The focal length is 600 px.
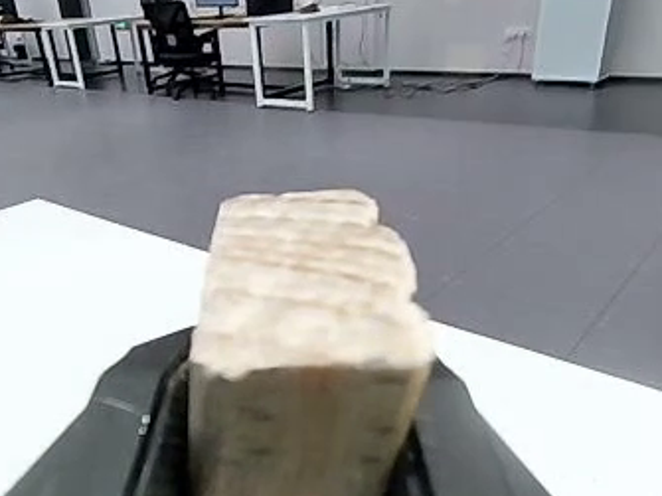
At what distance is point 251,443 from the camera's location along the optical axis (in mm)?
65

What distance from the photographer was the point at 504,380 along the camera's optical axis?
366 mm

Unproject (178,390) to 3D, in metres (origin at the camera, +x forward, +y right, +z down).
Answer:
(0.071, -0.019, 0.018)

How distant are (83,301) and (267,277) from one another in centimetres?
46.1

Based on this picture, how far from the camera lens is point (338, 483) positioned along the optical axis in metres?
0.07

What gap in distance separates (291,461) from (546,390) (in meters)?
0.32

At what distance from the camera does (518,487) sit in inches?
2.42

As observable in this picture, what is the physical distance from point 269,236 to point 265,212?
0.01 metres

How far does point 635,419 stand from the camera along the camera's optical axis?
332 millimetres

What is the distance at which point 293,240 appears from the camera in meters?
0.08

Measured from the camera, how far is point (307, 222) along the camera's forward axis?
0.09 metres

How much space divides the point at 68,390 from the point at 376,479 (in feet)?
1.20

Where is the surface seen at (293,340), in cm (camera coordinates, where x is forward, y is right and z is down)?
(6.4, -0.4, 1.0)

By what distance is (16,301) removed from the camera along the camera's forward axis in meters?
0.49

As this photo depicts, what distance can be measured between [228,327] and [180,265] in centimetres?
48.7

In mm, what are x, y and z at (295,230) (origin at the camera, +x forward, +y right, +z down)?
(87, -5, -2)

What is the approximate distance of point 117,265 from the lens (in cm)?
54.4
